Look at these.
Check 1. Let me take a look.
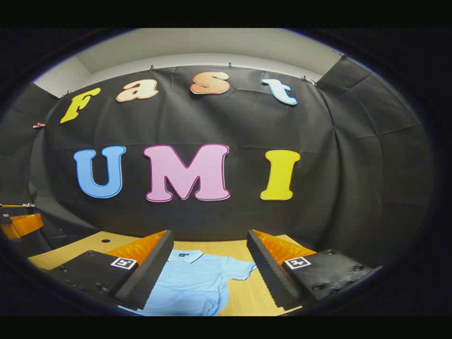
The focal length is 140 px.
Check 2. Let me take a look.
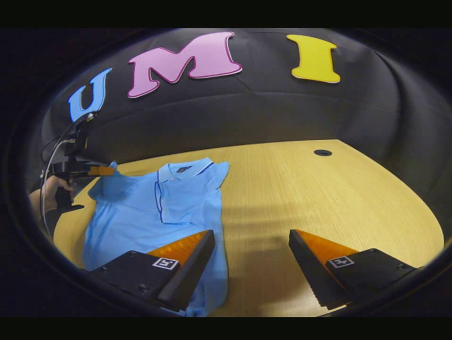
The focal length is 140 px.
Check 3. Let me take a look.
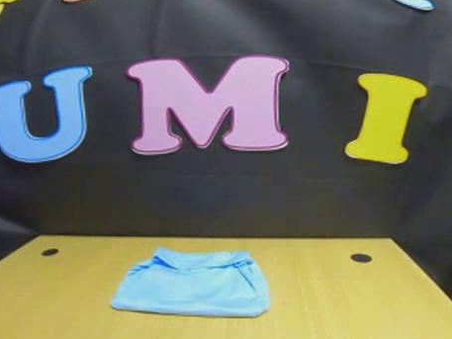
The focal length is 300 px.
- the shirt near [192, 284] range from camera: 58.5 cm
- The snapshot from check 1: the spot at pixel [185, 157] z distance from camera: 58.7 cm
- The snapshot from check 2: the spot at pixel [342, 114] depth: 36.2 cm
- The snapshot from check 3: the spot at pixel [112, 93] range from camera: 66.6 cm
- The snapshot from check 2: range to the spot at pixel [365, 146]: 35.9 cm
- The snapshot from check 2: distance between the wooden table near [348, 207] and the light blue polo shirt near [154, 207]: 37.0 cm
